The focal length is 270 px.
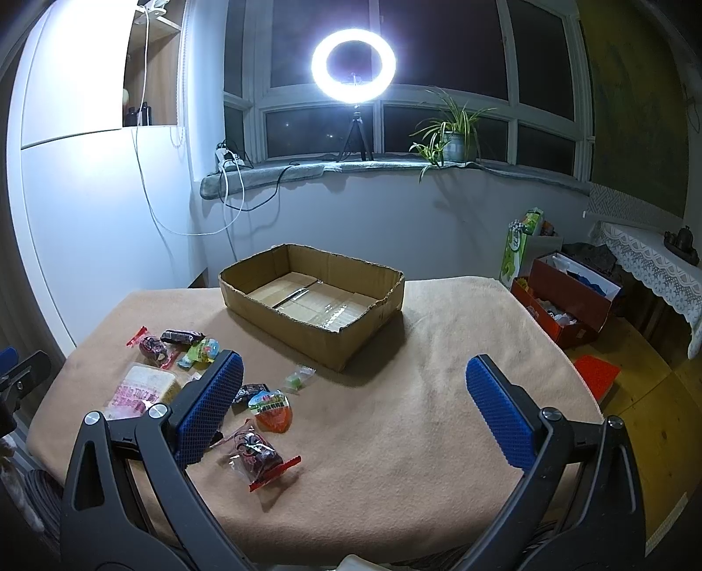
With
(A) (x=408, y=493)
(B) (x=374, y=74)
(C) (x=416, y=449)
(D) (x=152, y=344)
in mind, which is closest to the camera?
(A) (x=408, y=493)

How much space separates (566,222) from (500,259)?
0.36m

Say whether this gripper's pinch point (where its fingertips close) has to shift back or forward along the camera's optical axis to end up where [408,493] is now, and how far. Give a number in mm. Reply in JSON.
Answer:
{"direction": "forward", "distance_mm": 39}

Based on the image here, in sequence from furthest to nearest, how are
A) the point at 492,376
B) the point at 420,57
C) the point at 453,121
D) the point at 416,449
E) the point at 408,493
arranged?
1. the point at 420,57
2. the point at 453,121
3. the point at 416,449
4. the point at 408,493
5. the point at 492,376

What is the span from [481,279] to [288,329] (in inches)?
14.63

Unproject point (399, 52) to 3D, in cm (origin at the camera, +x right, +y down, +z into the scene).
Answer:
(26.8, -129.5, 114.6)

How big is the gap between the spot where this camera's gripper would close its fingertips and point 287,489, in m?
0.16

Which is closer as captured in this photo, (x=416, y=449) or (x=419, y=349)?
(x=416, y=449)

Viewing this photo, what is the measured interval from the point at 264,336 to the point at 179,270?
0.56 metres

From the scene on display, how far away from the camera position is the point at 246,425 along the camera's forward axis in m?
0.22

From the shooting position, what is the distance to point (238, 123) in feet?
4.07

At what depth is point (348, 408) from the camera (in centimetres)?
25.7

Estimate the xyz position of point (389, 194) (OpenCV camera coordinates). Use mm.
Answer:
(114, -255, 810)

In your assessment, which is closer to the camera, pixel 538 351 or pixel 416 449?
pixel 416 449

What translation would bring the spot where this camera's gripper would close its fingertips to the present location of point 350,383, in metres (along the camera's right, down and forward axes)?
(-0.004, 0.083, 0.160)

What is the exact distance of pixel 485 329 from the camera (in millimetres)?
359

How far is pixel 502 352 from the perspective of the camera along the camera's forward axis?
12.23 inches

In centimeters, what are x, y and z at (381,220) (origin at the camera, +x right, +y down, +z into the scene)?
(9.1, -18.0, 84.3)

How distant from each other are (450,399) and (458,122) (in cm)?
78.4

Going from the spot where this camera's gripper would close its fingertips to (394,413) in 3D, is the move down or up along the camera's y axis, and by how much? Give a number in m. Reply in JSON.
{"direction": "down", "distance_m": 0.103}

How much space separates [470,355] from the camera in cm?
31.6

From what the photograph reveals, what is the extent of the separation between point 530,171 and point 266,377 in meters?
1.77

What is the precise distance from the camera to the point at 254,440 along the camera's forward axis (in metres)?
0.19

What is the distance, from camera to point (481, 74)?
1.19 meters

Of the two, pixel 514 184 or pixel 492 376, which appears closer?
pixel 492 376

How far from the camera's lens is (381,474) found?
0.615ft

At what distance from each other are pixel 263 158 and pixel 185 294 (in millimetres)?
1222
